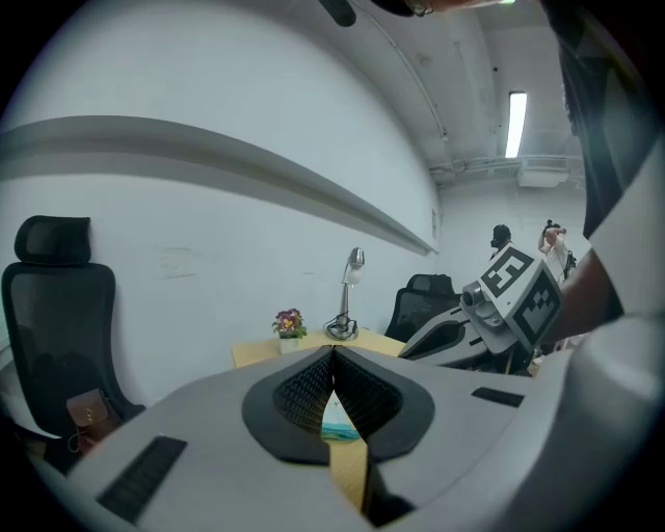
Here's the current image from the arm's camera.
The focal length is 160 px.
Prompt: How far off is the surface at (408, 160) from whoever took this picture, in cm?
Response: The range from the camera to the surface at (408, 160) is 161.0 centimeters.

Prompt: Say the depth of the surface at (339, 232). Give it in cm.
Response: The z-distance from the camera to the surface at (339, 232) is 106.7 centimeters.

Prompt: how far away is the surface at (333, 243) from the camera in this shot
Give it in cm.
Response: The surface at (333, 243) lies at roughly 103.3 centimeters from the camera.

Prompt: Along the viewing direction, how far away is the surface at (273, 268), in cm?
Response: The camera is separated from the surface at (273, 268) by 75.9 centimeters.

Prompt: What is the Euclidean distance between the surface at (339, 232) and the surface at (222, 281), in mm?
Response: Between the surface at (339, 232) and the surface at (222, 281), the distance is 765 millimeters.

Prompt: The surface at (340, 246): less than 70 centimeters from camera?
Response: No

